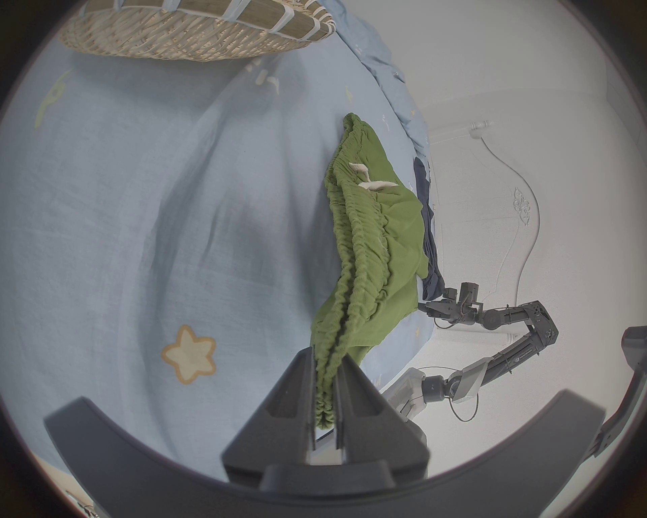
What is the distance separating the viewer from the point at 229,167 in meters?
0.109

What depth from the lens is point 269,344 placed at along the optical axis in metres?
0.129

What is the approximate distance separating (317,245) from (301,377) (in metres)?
0.131

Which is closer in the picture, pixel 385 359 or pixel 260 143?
pixel 260 143

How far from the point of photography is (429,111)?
116.2 cm

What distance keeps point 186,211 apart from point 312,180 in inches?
4.93

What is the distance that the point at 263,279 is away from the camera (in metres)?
0.131

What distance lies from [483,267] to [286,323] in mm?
1046

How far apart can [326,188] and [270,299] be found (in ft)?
0.440

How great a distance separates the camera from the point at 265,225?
0.439 ft

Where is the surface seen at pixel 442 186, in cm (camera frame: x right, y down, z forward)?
(77.5, -47.0, 95.1)

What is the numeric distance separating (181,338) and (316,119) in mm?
256

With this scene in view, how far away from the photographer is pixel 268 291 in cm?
13.3

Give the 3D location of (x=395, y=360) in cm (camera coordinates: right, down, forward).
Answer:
(16.6, 23.5, 35.5)

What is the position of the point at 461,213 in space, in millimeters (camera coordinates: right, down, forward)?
(814, -267, 847)

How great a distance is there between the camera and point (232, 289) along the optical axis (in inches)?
4.40

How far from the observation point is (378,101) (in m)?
0.392

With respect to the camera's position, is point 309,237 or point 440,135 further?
point 440,135

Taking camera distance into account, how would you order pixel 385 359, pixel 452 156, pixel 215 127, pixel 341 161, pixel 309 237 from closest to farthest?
1. pixel 215 127
2. pixel 309 237
3. pixel 341 161
4. pixel 385 359
5. pixel 452 156

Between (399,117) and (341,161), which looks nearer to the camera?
(341,161)

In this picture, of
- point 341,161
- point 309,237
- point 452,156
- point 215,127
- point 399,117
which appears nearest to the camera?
point 215,127

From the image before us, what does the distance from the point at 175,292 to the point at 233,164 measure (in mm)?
96

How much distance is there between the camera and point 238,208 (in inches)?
4.59
